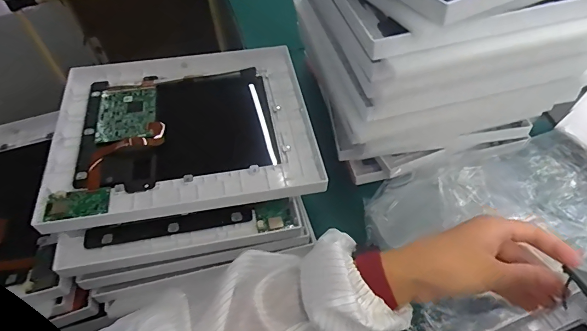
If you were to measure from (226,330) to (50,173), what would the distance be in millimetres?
272

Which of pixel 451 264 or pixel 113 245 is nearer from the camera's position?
pixel 451 264

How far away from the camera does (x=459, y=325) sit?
417mm

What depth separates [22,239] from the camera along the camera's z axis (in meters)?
0.469

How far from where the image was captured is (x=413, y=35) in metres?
0.336

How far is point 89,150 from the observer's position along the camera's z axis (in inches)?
18.16

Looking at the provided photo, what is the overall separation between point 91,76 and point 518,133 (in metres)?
0.578

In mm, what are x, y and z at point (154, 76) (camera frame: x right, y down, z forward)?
(-195, -124, 553)

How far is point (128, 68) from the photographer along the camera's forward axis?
0.559m

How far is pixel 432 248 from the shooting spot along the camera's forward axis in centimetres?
30.4

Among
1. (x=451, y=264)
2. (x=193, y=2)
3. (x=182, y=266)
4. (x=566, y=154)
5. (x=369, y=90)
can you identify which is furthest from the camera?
(x=193, y=2)

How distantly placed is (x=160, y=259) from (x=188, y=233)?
0.127ft

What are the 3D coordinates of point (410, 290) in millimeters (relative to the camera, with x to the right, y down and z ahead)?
(92, 98, 311)

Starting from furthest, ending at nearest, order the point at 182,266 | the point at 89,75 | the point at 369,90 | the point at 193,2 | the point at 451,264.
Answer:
1. the point at 193,2
2. the point at 89,75
3. the point at 182,266
4. the point at 369,90
5. the point at 451,264

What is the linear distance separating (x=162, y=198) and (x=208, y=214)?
0.052 m

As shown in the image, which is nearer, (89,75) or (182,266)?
(182,266)

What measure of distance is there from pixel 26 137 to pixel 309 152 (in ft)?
1.440

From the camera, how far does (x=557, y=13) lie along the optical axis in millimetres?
348

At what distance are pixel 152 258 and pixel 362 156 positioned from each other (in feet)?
0.894

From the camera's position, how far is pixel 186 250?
0.421m

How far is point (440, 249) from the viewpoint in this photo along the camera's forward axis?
0.995 feet

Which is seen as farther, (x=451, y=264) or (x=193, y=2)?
(x=193, y=2)

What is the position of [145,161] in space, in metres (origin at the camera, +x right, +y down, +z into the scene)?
(-0.171, -0.005, 0.457)
